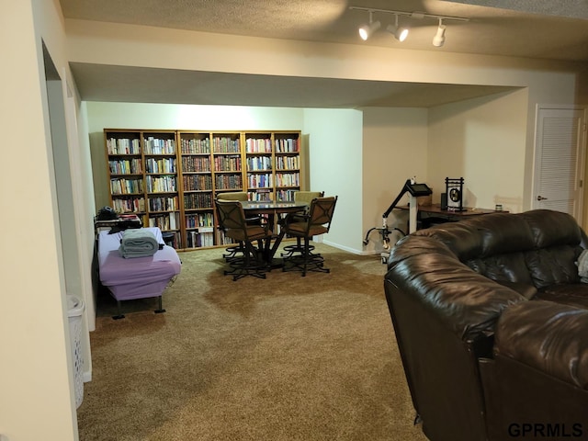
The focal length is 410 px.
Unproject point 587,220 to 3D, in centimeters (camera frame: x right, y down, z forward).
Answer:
(361, 1, 498)

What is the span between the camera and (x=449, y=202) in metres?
5.15

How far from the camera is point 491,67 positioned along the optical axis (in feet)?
13.9

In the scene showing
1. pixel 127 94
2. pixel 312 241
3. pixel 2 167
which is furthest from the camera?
pixel 312 241

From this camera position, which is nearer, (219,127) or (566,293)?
(566,293)

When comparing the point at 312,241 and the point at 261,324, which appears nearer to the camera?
the point at 261,324

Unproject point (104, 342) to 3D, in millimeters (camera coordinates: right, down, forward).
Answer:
(-1404, 901, 3000)

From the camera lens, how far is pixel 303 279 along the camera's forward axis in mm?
4559

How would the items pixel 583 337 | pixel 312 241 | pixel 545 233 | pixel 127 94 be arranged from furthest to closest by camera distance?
pixel 312 241 > pixel 127 94 > pixel 545 233 > pixel 583 337

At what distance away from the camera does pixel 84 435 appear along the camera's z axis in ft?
6.36

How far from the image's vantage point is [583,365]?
87cm

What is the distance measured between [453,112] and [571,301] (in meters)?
3.66

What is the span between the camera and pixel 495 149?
488cm

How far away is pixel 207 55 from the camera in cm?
324

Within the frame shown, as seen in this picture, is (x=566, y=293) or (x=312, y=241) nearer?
(x=566, y=293)

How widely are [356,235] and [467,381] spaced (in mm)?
4584

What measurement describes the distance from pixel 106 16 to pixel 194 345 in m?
2.44

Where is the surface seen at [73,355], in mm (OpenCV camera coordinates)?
(-1085, 664, 1999)

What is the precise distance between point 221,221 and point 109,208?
1.79 meters

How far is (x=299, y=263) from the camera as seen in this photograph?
5.19 m

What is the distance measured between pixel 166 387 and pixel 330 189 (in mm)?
4581

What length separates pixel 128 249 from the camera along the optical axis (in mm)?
3547

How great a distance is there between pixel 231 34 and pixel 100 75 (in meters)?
1.17
